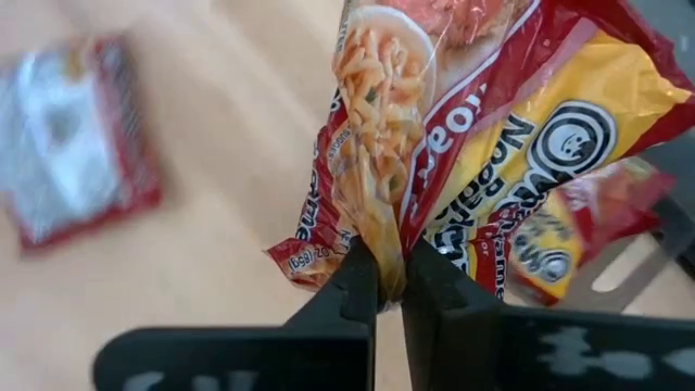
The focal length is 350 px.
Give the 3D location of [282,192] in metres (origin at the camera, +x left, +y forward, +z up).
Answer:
(0.051, 0.278, 0.003)

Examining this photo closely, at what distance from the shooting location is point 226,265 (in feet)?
0.90

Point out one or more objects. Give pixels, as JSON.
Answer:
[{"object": "red-orange crinkly plastic noodle packet", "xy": [478, 130]}]

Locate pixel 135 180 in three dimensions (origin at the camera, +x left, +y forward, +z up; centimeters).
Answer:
(16.2, 26.8, 1.2)

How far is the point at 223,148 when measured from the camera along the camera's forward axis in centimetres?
27.6

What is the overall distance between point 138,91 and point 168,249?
0.12 metres

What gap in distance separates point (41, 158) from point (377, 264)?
0.952 ft

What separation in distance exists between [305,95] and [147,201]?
0.15 m

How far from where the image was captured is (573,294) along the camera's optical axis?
27.6cm

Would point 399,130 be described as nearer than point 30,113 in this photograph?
Yes

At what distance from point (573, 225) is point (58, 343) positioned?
0.38 metres

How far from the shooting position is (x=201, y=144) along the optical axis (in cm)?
27.5

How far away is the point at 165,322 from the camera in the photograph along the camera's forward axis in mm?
268

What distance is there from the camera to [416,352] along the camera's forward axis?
78mm

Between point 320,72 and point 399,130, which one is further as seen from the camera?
point 320,72

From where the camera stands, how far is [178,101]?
0.28 m

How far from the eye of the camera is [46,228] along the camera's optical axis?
26.3 cm
